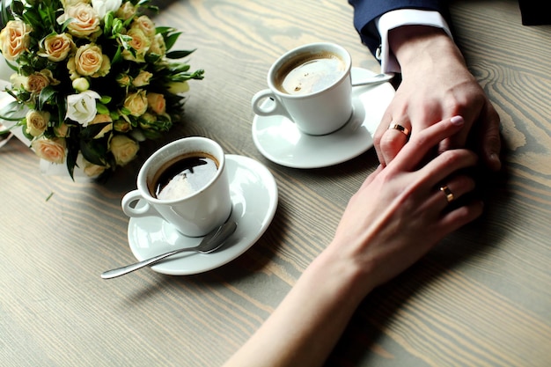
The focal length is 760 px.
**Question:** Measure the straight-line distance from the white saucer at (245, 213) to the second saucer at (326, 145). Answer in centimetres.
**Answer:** 10.5

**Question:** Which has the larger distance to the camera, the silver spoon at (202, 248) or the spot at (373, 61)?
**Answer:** spot at (373, 61)

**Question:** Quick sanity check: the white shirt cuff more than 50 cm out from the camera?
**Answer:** yep

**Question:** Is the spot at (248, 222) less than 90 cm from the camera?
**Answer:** yep

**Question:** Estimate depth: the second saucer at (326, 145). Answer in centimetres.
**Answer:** 73.2

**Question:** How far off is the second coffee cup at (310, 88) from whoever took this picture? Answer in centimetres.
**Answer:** 74.1

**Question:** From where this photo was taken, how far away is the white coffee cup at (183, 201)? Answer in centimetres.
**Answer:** 65.2

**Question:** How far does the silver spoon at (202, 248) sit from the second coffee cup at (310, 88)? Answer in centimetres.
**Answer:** 19.2

